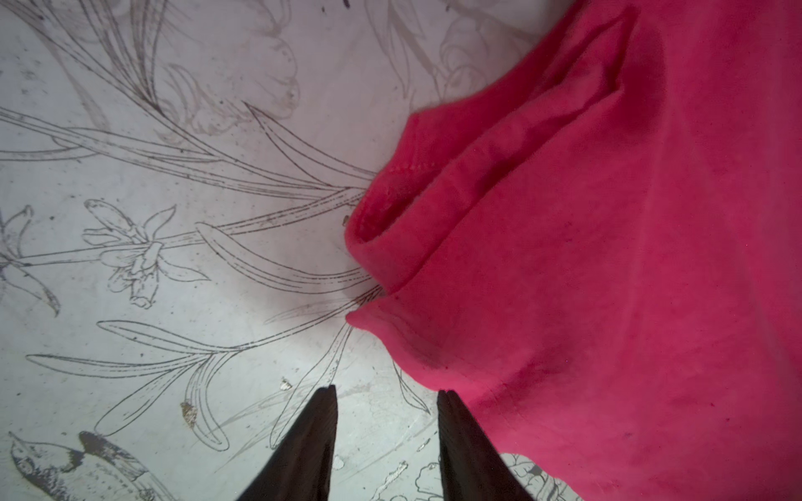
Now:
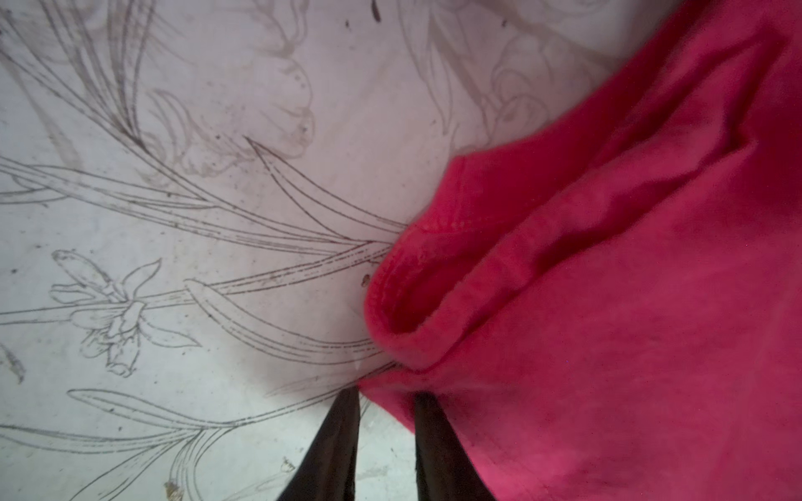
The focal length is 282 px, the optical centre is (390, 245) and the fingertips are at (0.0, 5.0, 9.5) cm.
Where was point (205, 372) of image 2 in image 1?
[214, 303]
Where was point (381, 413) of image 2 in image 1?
[363, 336]
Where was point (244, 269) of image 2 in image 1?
[245, 212]
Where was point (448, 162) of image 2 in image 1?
[407, 118]
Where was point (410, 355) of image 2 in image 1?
[382, 275]
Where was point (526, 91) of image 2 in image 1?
[467, 62]
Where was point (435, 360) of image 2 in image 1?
[405, 279]
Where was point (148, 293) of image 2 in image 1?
[165, 235]
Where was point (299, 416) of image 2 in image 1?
[294, 339]
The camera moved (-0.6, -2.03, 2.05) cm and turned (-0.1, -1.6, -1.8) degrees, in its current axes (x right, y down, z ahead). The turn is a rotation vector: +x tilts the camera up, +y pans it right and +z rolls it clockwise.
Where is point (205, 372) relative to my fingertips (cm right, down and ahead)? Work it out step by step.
Same point in image 1: (214, 303)
Lens distortion: small
Corrected for the turn = (214, 303) rotated by (0.1, 1.6, 1.8) degrees = (223, 296)
Parallax in y = 296 - 372 = -76 px
Pixels from centre = 296 - 245 = 51 px
Depth = (focal length * move down - pixels from centre * move ahead) / parallax = (282 * (-2.03) - 51 * 2.05) / (-76) = (-572.46 - 104.55) / (-76) = -677.01 / (-76) = 8.9 cm
Right of the camera: about -5.8 cm
Down from the camera: about 3.8 cm
Offset = (right, down, depth) - fingertips = (-5.8, 3.8, 8.9) - (0.0, 5.0, 9.5) = (-5.8, -1.2, -0.6) cm
If I closed now, would that point be between the fingertips? no
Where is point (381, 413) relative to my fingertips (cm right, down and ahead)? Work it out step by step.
Same point in image 1: (363, 336)
Lens distortion: small
Corrected for the turn = (363, 336) rotated by (0.1, 1.6, 1.8) degrees = (368, 334)
Parallax in y = 334 - 413 = -79 px
Pixels from centre = 334 - 245 = 89 px
Depth = (focal length * move down - pixels from centre * move ahead) / parallax = (282 * (-2.03) - 89 * 2.05) / (-79) = (-572.46 - 182.45) / (-79) = -754.91 / (-79) = 9.6 cm
Right of the camera: about -0.3 cm
Down from the camera: about 5.3 cm
Offset = (right, down, depth) - fingertips = (-0.3, 5.3, 9.6) - (0.0, 5.0, 9.5) = (-0.3, 0.3, 0.1) cm
If I closed now, would that point be between the fingertips? yes
